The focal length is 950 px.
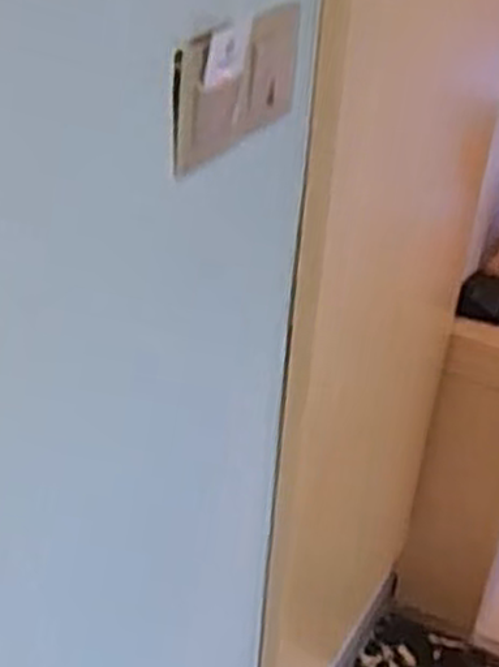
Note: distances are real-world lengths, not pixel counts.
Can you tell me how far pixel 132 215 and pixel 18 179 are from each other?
10.1cm

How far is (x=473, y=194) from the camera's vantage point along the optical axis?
1334mm

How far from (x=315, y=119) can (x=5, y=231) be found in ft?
0.92

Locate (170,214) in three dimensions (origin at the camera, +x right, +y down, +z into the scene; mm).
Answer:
(-70, -104, 854)

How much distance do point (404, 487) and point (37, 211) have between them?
0.94m

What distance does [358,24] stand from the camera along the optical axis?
0.80m

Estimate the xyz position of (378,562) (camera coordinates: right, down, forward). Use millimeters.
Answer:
(220, 389, 1582)

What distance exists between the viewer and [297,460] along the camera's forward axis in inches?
41.56

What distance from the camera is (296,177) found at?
0.87 meters

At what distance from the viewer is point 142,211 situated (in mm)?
845

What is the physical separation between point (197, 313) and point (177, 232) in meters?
0.08

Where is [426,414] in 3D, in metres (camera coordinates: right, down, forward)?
(0.286, 0.132, 1.521)

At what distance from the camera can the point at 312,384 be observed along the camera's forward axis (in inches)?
39.13

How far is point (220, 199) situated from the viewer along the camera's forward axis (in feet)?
2.81

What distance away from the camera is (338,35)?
2.625 feet

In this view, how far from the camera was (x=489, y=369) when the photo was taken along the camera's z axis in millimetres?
1468
